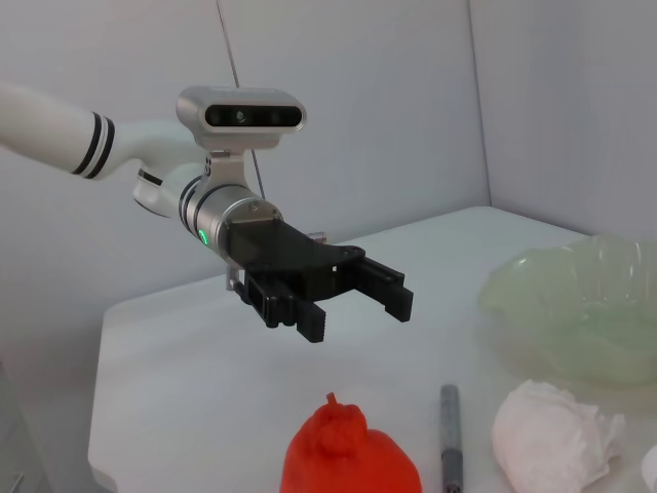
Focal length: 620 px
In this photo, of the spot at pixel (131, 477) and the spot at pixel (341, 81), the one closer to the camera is the spot at pixel (131, 477).
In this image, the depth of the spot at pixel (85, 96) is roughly 77.7 centimeters.
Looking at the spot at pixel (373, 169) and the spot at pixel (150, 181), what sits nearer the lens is the spot at pixel (150, 181).
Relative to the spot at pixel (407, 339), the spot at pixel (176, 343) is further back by 9.0 centimeters.
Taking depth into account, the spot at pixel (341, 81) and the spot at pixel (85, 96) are 33.3 centimeters apart.
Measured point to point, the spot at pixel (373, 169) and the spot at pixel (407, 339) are 39.2 centimeters apart.
